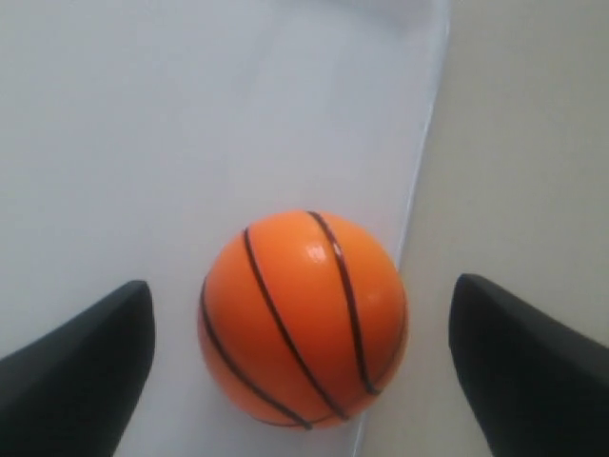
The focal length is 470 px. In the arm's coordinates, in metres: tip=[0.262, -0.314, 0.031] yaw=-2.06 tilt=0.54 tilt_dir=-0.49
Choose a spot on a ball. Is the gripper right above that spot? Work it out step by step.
Ball: at (302, 319)
Going straight down, the gripper lands at: (309, 332)
Error right in the picture ≈ -0.002 m
Error up in the picture ≈ 0.004 m
Picture right, in the arm's axes = (cos(yaw), sin(yaw)) = (cos(-2.06), sin(-2.06)) = (-0.470, -0.883)
Picture up, in the arm's axes = (-sin(yaw), cos(yaw)) = (0.883, -0.470)
Move = error right × picture right + error up × picture up = -0.002 × (-0.470, -0.883) + 0.004 × (0.883, -0.470) = (0.004, 0.000) m
Goal = tip + move = (0.262, -0.314) + (0.004, 0.000) = (0.266, -0.314) m
Distance to move = √(0.004² + 0.000²) = 0.004 m
Lined up (within 0.02 m)? 0.004 < 0.02, so yes
